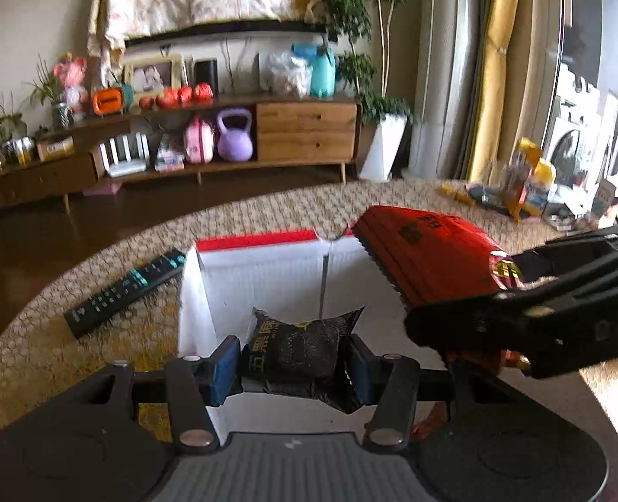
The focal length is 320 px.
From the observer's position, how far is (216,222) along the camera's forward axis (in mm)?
450

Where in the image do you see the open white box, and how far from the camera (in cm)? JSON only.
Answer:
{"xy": [261, 275], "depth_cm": 25.1}

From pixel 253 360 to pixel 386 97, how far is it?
168.5cm

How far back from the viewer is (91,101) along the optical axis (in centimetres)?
128.7

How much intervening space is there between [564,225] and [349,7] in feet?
4.310

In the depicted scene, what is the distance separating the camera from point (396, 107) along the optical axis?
152.1 centimetres

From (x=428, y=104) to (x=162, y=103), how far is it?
4.362 feet

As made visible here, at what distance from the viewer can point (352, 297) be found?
29.5cm

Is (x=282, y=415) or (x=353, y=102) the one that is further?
(x=353, y=102)

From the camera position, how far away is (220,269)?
237mm

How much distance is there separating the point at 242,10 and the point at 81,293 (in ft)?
4.905

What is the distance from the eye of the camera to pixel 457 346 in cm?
10.9

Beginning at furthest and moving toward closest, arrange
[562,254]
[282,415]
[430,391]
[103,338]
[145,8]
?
[145,8], [103,338], [282,415], [562,254], [430,391]

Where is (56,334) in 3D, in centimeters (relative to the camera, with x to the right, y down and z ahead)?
(-26.2, 8.4, 25.4)

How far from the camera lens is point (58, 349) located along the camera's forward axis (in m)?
0.240

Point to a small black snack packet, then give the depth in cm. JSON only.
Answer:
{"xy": [299, 345], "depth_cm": 12.8}

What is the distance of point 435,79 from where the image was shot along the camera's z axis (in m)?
1.417

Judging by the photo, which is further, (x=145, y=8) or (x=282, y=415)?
(x=145, y=8)

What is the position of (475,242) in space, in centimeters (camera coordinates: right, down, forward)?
(7.3, -0.4, 13.0)
